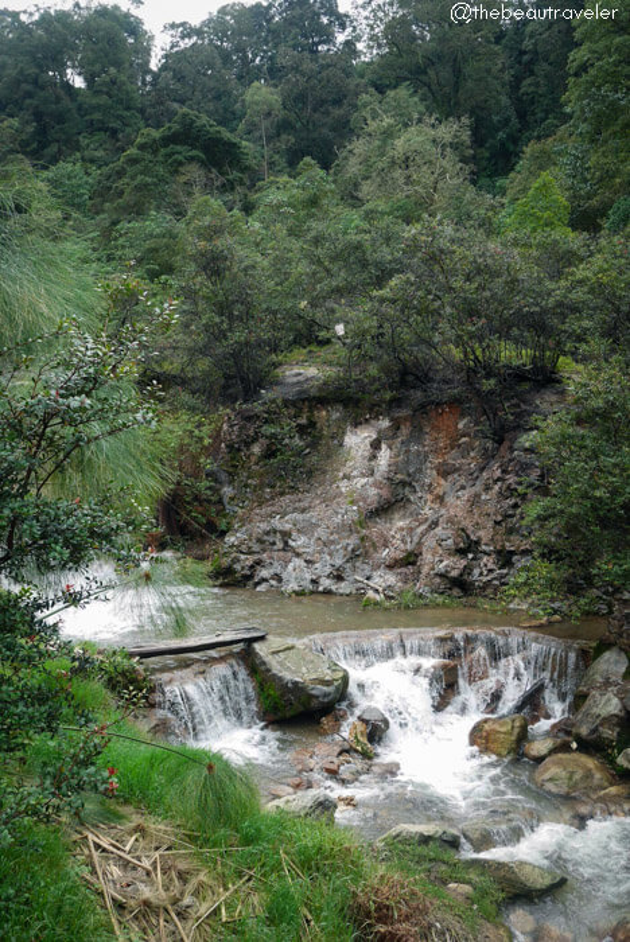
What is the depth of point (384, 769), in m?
7.943
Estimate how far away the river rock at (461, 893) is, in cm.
532.0
